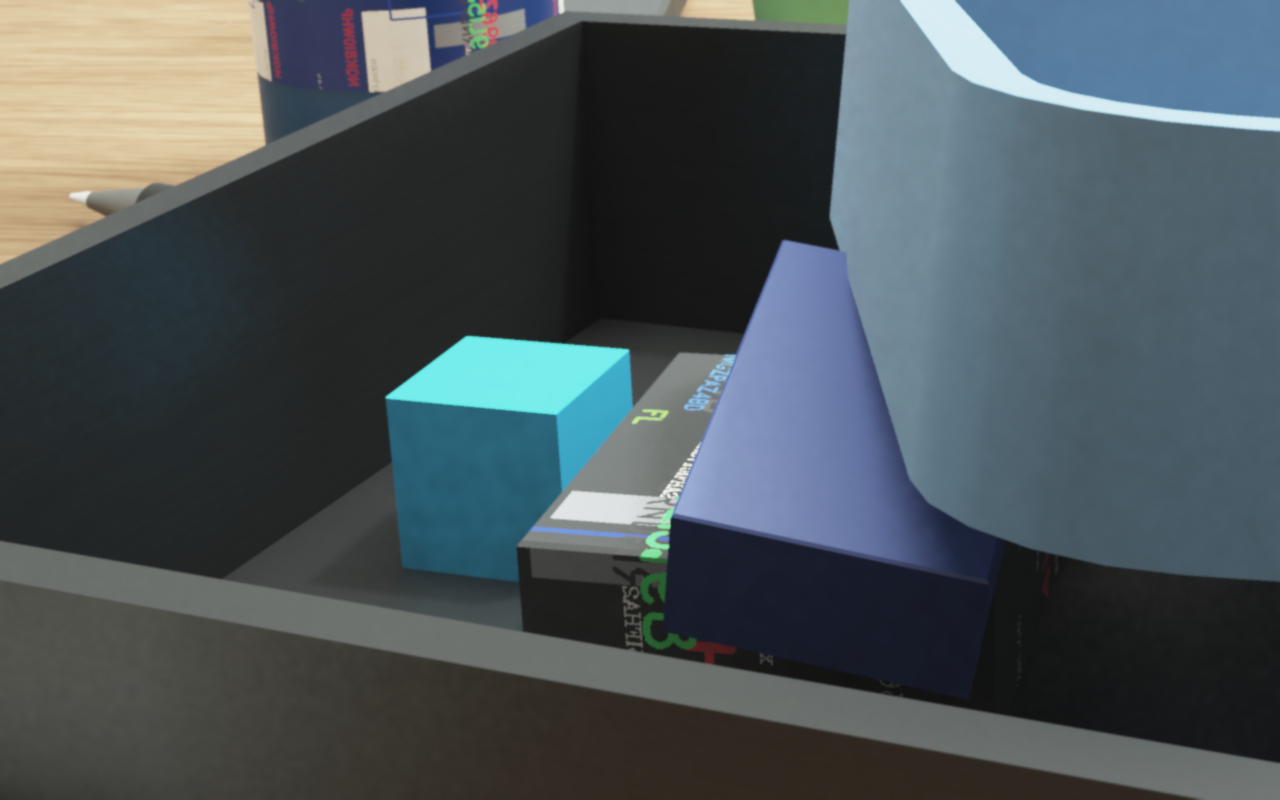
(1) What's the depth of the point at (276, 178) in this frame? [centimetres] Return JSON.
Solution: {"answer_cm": 45.7}
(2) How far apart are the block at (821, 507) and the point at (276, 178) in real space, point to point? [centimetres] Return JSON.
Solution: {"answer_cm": 15.7}
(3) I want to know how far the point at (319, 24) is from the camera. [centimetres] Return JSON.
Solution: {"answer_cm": 65.4}
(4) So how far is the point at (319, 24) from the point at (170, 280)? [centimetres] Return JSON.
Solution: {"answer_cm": 23.6}
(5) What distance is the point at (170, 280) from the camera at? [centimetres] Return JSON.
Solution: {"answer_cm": 43.1}
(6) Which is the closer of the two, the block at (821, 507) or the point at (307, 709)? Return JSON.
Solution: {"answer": "point at (307, 709)"}
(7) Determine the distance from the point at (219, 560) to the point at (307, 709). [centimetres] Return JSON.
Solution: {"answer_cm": 18.9}
